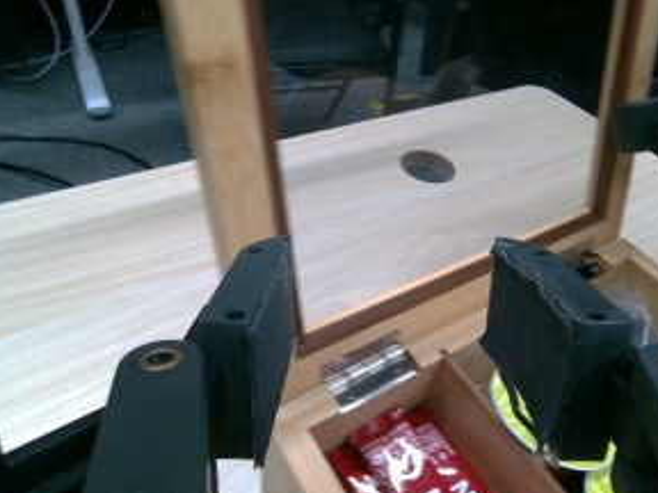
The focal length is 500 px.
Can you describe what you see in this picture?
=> Two black gripper fingers are over an open wooden box with a clear-windowed lid, which holds red packets and some yellow-green items and sits on a light wood desk.
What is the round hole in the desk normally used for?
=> Passing cables through
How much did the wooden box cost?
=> I can't tell the box's price from the photo.
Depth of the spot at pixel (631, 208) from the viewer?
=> It's about 0.430 meters away.
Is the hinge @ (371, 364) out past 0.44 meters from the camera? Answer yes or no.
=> no
